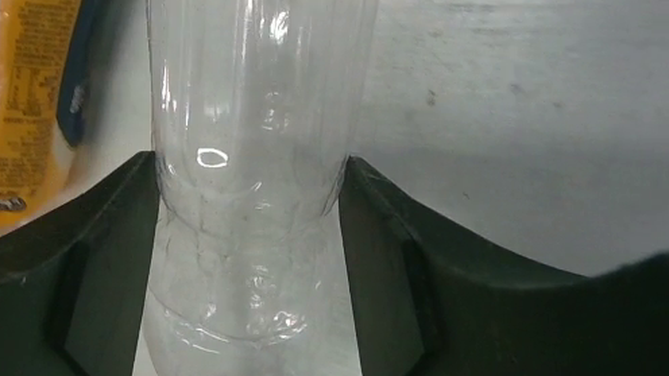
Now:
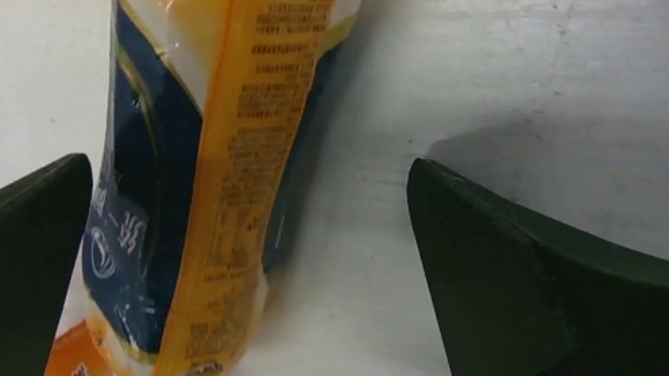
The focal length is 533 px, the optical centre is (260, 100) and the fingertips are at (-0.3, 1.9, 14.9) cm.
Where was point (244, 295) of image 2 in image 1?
[40, 141]
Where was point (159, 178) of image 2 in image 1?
out of view
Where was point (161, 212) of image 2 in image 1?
out of view
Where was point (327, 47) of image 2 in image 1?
out of view
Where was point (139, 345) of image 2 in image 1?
out of view
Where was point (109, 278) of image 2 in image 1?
out of view
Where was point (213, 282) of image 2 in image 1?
[12, 123]
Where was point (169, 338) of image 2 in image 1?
out of view
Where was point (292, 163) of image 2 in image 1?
[76, 42]
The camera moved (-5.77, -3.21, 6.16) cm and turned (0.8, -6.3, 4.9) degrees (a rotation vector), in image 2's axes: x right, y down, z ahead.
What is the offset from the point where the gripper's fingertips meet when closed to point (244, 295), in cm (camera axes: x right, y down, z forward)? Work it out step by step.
Match in image 1: (40, 141)
Lens distortion: small
Corrected for the turn = (40, 141) rotated by (-0.8, 6.3, -4.9) degrees = (110, 162)
Parallax in x = 110 − 244 = -134 px
Pixels from centre = 110 − 260 = -150 px
Depth = (focal length × move right − pixels from centre × move ahead) / parallax = (533 × (-5.77) − (-150) × 6.16) / (-134) = (-3075.41 − (-924)) / (-134) = -2151.41 / (-134) = 16.1 cm
Right of the camera = (x − centre x) × depth / focal length = (244 − 260) × 16.1 / 533 = -0.5 cm
Down from the camera = (y − centre y) × depth / focal length = (295 − 100) × 16.1 / 533 = 5.9 cm
Offset = (right, down, depth) − fingertips = (-0.5, 5.9, 16.1) − (-0.3, 1.9, 14.9) = (-0.2, 4.0, 1.2) cm
Between the fingers? no
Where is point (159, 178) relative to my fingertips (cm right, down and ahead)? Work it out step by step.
Match in image 1: out of view, so can't triangulate
Estimated depth ≈ 13.6 cm
Right of the camera = (x − centre x) × depth / focal length = (159 − 260) × 13.6 / 533 = -2.6 cm
Down from the camera = (y − centre y) × depth / focal length = (178 − 100) × 13.6 / 533 = 2.0 cm
Offset = (right, down, depth) − fingertips = (-2.6, 2.0, 13.6) − (-0.3, 1.9, 14.9) = (-2.3, 0.1, -1.3) cm
Between the fingers? maybe
